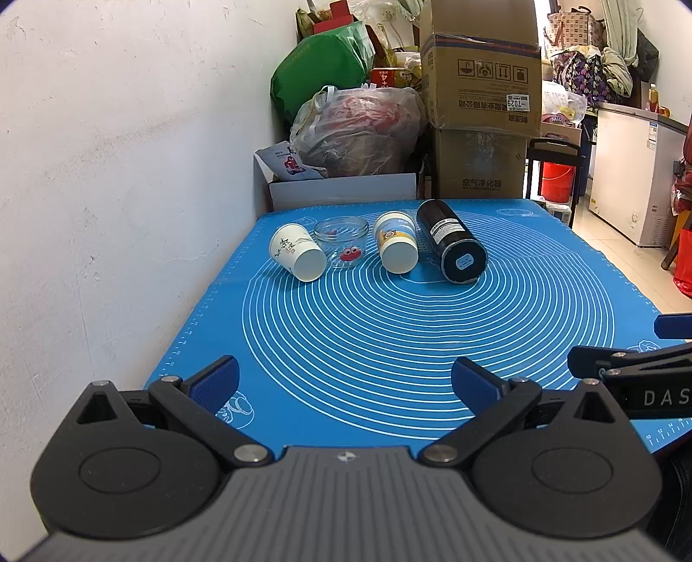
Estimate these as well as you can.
The depth of pixel (286, 391) is 29.2 centimetres.
From the lens, pixel (106, 378) is about 26.3 centimetres away.
Of pixel (81, 176) and pixel (137, 65), the one farther from the camera is pixel (137, 65).
From the lens, pixel (128, 456) is about 5.0 centimetres away.
The camera sees pixel (466, 223) at a depth of 59.9 centimetres.
From where the picture was taken, pixel (421, 226) is about 50.9 centimetres away.
